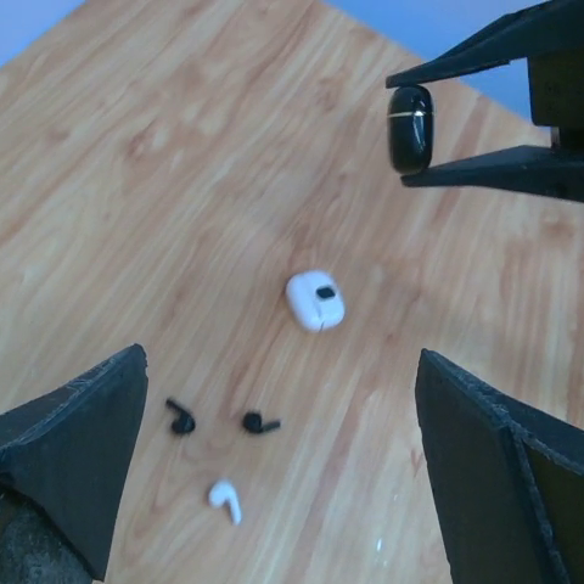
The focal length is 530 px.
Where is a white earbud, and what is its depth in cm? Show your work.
Position in the image: (223, 495)
Opposite edges: (212, 486), (241, 515)
Apparent size = √((241 - 212)² + (515 - 486)²) = 41 px
Real size ≈ 2.9 cm
Depth = focal length × real size / apparent size = 530 × 2.9 / 41 = 37.5 cm
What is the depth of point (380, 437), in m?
0.44
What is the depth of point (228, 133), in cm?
54.0
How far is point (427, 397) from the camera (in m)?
0.14
